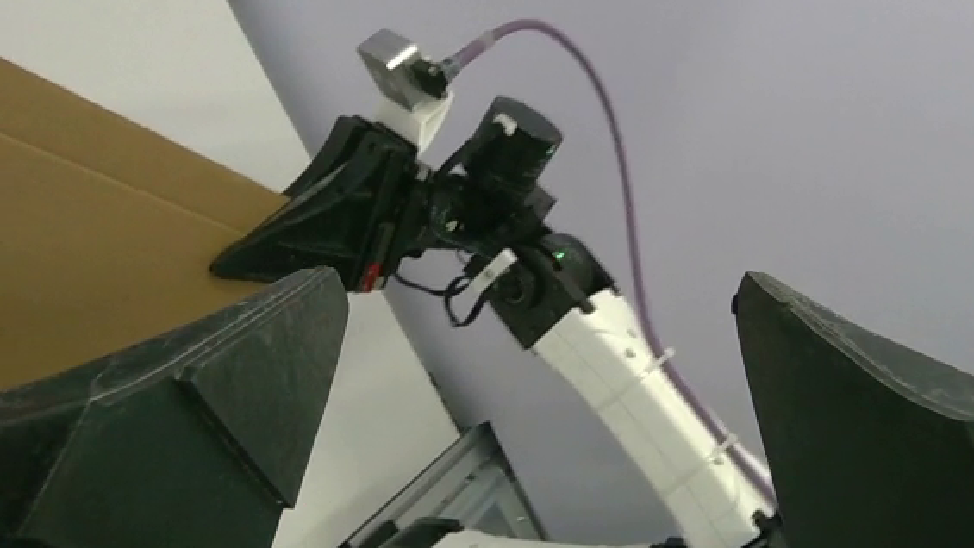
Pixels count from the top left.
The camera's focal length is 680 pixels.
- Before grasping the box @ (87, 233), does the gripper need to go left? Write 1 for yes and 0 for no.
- 1
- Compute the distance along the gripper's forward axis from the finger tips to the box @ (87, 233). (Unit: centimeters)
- Moving straight along its axis, the tool tip reaches the level of the box @ (87, 233) after 10.8 cm.
